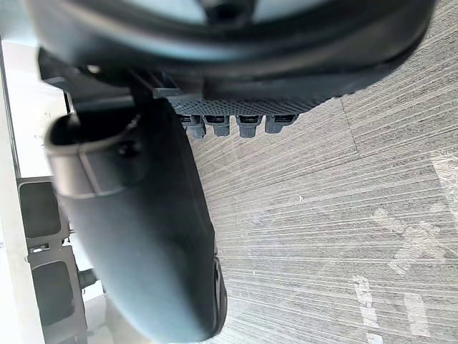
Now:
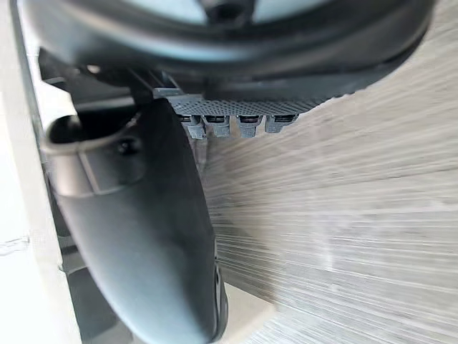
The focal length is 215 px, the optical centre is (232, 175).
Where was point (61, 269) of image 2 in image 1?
[26, 260]
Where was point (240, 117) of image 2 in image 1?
on the gripper
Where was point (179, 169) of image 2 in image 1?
on the gripper
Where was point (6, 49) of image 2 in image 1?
out of view
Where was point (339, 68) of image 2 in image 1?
on the gripper
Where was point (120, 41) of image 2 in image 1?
on the gripper
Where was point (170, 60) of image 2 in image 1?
on the gripper
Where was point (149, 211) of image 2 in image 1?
on the gripper
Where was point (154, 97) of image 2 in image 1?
on the gripper
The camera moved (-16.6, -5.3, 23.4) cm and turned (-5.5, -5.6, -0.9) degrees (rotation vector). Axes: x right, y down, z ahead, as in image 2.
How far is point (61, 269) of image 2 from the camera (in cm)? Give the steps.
Match in image 1: (26, 260)
Lens distortion: small
With the camera's turn undone = (26, 260) rotated by (5.5, 5.6, 0.9) degrees = (67, 229)
Disparity in y = 229 - 269 = -40 px
Pixels from centre = 229 - 175 = 54 px
Depth = (focal length · move down - pixels from centre · move ahead) / disparity = (215 · (-5.3) - 54 · 23.4) / (-40) = (-1139.5 - 1263.6) / (-40) = -2403.1 / (-40) = 60.1 cm
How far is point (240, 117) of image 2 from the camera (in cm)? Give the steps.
Match in image 1: it moves with the camera, so can't triangulate
Depth by eye ≈ 11.8 cm
